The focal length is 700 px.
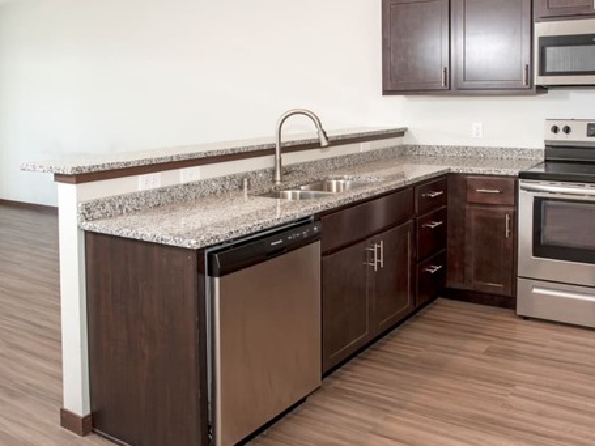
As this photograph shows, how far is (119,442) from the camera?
9.24 ft

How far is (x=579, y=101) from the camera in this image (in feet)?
14.4

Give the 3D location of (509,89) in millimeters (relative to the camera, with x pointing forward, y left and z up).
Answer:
(4357, -1348, 849)

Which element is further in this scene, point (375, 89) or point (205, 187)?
point (375, 89)

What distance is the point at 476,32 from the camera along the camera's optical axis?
4.38m

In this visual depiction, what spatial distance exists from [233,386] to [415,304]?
182 cm

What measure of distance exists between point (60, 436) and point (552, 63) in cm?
334

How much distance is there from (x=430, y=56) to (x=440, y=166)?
745mm

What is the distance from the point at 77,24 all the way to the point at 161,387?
5.87 metres

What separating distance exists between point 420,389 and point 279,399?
2.47ft

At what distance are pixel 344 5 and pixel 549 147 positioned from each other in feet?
6.35

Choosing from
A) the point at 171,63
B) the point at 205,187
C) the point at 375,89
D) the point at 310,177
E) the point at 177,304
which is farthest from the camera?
the point at 171,63

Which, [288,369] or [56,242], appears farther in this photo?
[56,242]

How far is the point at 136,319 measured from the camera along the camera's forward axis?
265 cm

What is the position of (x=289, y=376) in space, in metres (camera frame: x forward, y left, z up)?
(2.91, 0.03, -0.63)

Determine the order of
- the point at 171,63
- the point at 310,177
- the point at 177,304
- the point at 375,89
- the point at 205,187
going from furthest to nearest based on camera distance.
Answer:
the point at 171,63, the point at 375,89, the point at 310,177, the point at 205,187, the point at 177,304

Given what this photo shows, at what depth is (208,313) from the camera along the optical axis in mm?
2496

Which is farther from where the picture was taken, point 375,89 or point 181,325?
point 375,89

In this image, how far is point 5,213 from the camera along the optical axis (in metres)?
8.28

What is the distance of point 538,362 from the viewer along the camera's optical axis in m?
3.52

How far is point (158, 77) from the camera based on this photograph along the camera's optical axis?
22.1ft

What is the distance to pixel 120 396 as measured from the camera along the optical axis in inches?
109

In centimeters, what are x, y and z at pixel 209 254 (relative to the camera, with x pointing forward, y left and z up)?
(247, 30, -11)
